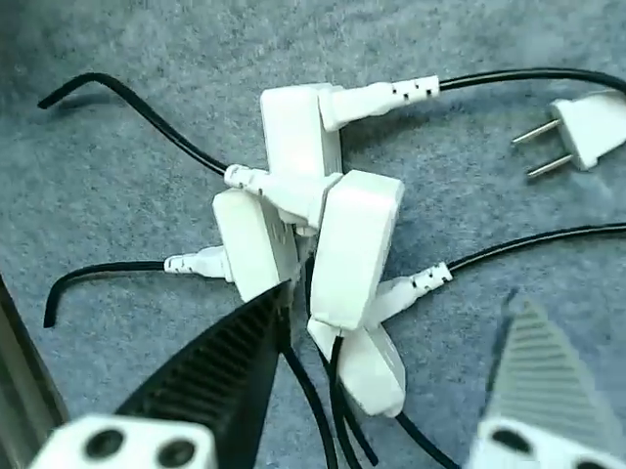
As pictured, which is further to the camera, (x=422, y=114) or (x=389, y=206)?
(x=422, y=114)

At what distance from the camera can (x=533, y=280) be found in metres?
0.173

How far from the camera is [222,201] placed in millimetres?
169

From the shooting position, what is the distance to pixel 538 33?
14.4 centimetres

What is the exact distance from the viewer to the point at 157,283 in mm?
231

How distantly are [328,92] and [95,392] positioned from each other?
240 millimetres

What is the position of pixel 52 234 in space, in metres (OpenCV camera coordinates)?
(-0.142, 0.000, 0.241)

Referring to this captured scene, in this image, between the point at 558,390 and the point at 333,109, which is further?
the point at 333,109

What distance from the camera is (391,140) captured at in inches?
6.70

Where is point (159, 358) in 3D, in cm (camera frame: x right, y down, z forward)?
(-8.6, 6.9, 25.0)

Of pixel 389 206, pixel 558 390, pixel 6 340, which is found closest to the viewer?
pixel 558 390

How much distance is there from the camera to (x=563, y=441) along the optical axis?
0.073 m

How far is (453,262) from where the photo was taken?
0.178m

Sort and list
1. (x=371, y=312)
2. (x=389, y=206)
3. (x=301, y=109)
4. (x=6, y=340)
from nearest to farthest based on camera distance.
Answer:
(x=389, y=206) → (x=301, y=109) → (x=371, y=312) → (x=6, y=340)

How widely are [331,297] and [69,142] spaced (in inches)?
6.23

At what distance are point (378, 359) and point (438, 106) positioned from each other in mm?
98

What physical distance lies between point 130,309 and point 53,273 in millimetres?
51

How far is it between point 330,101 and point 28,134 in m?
0.166

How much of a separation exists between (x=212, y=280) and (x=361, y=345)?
86 mm

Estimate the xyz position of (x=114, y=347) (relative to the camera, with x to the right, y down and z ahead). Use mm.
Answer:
(-115, 65, 258)

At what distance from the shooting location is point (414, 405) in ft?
0.685

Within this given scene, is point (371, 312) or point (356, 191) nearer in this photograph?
point (356, 191)

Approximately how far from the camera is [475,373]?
0.193 m
